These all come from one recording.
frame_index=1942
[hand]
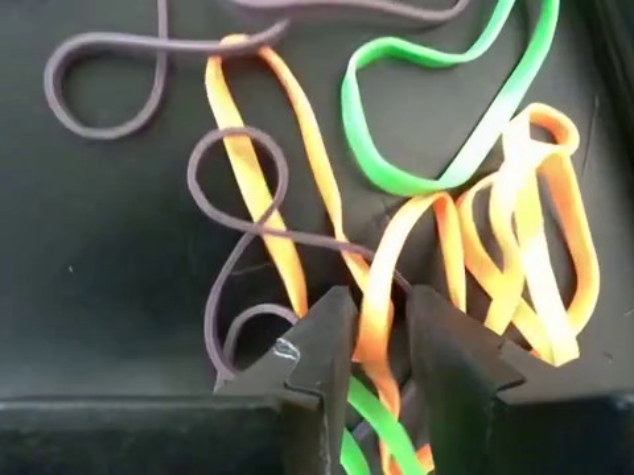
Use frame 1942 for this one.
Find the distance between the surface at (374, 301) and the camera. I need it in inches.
Close to 3.8 inches.
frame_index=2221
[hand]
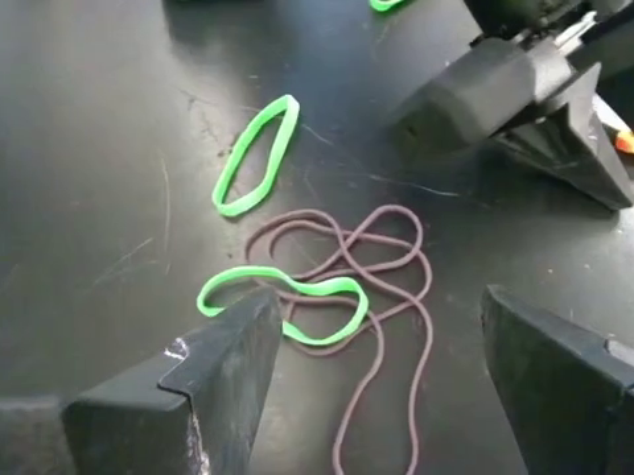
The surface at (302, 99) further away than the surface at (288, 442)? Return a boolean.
true
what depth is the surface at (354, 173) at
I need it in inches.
Roughly 8.8 inches from the viewpoint.
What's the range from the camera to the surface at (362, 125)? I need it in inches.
Depth: 9.5 inches.
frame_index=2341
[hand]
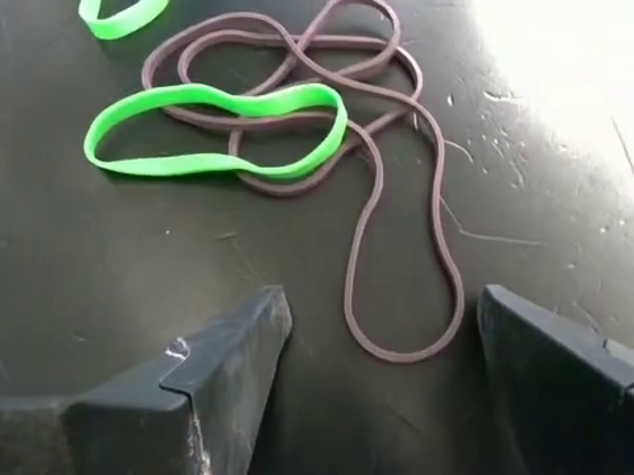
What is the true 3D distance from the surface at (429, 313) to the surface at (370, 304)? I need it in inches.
Estimated: 0.6 inches.
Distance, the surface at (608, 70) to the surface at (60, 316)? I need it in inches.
They're about 7.0 inches apart.
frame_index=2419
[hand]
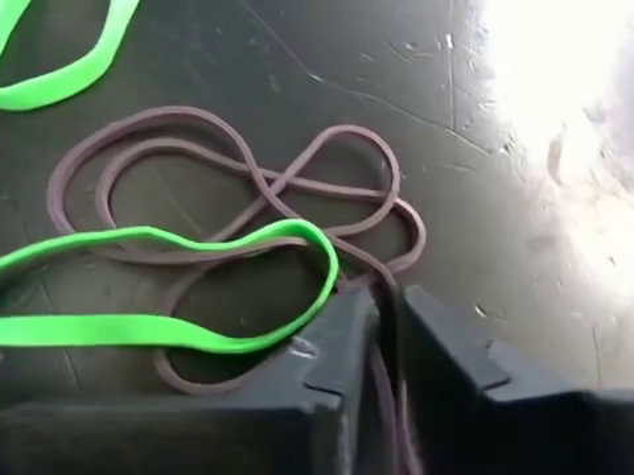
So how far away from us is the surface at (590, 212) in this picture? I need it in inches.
Its depth is about 4.1 inches.
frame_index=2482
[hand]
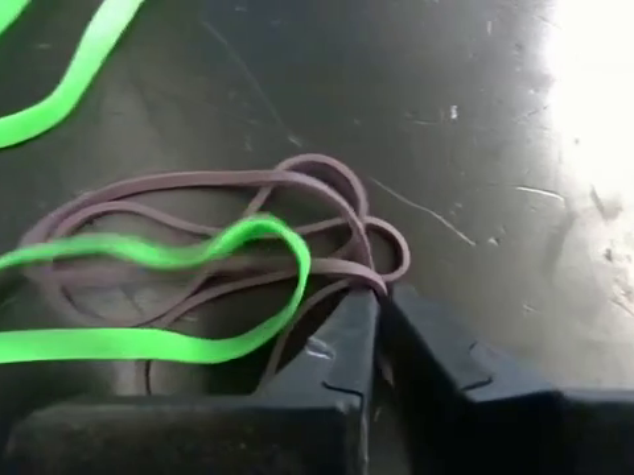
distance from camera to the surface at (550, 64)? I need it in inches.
The surface at (550, 64) sits about 5.2 inches away.
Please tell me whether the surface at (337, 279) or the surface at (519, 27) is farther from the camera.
The more distant is the surface at (519, 27).
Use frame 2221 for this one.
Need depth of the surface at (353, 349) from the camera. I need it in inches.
About 7.1 inches from the camera.
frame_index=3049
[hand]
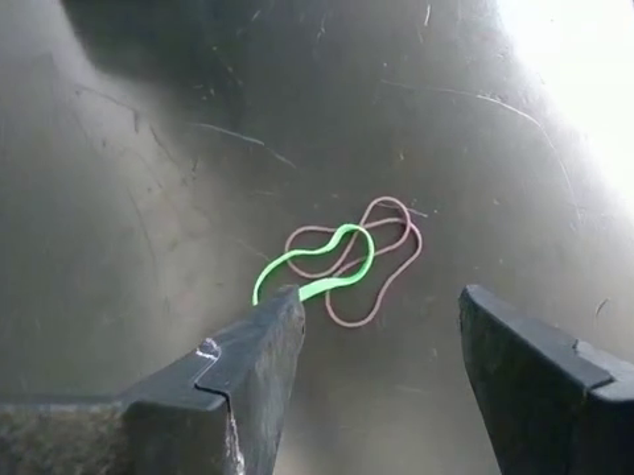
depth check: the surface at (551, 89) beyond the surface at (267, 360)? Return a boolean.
true
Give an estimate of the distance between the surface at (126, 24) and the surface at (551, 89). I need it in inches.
My estimate is 11.0 inches.
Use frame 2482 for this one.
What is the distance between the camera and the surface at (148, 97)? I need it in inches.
Somewhere near 4.2 inches.
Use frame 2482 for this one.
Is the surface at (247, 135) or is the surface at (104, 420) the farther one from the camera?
The surface at (247, 135) is deeper.
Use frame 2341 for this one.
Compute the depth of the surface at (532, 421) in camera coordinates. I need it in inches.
3.1 inches from the camera.
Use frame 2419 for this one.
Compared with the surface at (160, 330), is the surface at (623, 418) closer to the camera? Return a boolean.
true
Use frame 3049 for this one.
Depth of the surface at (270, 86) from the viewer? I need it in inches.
Somewhere near 10.5 inches.
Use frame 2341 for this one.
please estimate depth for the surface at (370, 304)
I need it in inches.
Maybe 4.2 inches.
